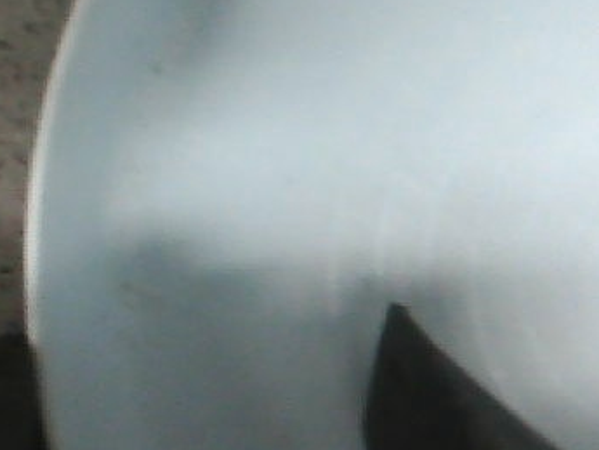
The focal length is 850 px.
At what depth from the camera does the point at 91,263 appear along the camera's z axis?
0.396 ft

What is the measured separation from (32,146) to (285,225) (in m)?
0.039

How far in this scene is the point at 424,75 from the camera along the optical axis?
0.411 feet

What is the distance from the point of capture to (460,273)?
126 millimetres

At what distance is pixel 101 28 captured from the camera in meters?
0.118

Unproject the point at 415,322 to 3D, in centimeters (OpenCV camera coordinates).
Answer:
(1.7, 1.4, 12.6)

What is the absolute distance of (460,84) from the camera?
0.126 meters

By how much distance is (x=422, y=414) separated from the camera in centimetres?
10.6

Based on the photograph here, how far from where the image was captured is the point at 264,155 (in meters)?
0.124

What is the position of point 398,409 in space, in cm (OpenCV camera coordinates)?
(1.3, 2.4, 11.4)

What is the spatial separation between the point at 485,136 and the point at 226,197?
0.126 feet

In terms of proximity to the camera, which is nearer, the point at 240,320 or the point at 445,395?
the point at 445,395

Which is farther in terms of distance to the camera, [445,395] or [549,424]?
[549,424]

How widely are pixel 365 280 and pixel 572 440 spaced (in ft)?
0.121

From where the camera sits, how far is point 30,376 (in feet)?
0.365

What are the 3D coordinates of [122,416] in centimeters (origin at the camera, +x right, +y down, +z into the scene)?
(-2.6, 2.8, 12.2)

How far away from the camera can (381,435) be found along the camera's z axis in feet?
0.394

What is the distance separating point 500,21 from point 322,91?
0.027 metres

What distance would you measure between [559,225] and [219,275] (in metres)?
0.050

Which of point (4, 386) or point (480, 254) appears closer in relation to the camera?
point (4, 386)

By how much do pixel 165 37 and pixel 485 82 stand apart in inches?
1.83
